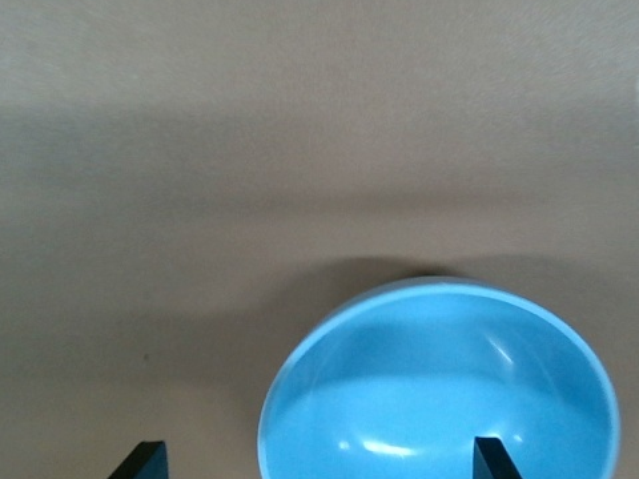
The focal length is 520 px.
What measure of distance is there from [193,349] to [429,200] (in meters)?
0.128

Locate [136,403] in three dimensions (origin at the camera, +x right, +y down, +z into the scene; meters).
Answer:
(-0.088, 0.080, 0.253)

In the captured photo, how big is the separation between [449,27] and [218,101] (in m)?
0.096

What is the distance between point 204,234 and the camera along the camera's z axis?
228 mm

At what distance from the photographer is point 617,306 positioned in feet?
0.737

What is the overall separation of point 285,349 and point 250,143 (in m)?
0.095

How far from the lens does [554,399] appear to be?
20.7 cm

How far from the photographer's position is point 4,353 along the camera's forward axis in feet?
0.820

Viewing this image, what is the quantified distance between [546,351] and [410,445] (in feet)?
0.264

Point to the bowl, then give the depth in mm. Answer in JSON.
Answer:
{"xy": [438, 422], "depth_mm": 235}

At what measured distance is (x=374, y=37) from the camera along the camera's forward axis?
7.99 inches

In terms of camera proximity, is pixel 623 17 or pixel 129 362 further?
pixel 129 362

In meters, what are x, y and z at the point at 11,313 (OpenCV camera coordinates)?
(-0.141, 0.034, 0.244)

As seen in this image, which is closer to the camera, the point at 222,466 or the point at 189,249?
the point at 189,249

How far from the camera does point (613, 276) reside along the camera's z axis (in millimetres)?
221

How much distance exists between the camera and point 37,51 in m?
0.213

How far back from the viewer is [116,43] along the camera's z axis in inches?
8.28

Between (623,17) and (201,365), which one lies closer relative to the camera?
(623,17)
